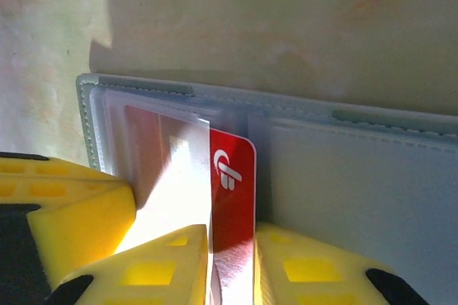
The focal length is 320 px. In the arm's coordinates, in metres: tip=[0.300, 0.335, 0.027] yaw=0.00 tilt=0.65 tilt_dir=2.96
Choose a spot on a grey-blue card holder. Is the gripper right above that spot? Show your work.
Grey-blue card holder: pixel (369, 195)
Spot straight below the gripper: (228, 238)
Gap right in the image ≈ 0.033 m
Gap up in the image ≈ 0.021 m
Image right, in the arm's axes = (cos(yaw), sin(yaw)) = (cos(0.00), sin(0.00)) = (1.000, 0.000)
Image up, in the arm's axes = (-sin(yaw), cos(yaw)) = (0.000, 1.000)
Move = gap right × image right + gap up × image up = 0.033 × (1.000, 0.000) + 0.021 × (0.000, 1.000) = (0.033, 0.021) m
New position = tip + move = (0.300, 0.335) + (0.033, 0.021) = (0.333, 0.356) m
Length of the move = √(0.033² + 0.021²) = 0.039 m
Lined up (within 0.02 m)? 0.039 ≥ 0.02, so no
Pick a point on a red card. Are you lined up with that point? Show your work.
Red card: pixel (233, 171)
Spot straight below the gripper: (228, 238)
Gap right in the image ≈ 0.004 m
Gap up in the image ≈ 0.025 m
Image right, in the arm's axes = (cos(yaw), sin(yaw)) = (cos(0.00), sin(0.00)) = (1.000, 0.000)
Image up, in the arm's axes = (-sin(yaw), cos(yaw)) = (0.000, 1.000)
Move = gap right × image right + gap up × image up = 0.004 × (1.000, 0.000) + 0.025 × (0.000, 1.000) = (0.004, 0.025) m
New position = tip + move = (0.300, 0.335) + (0.004, 0.025) = (0.304, 0.360) m
Length of the move = √(0.004² + 0.025²) = 0.025 m
Lined up (within 0.02 m)? 0.025 ≥ 0.02, so no
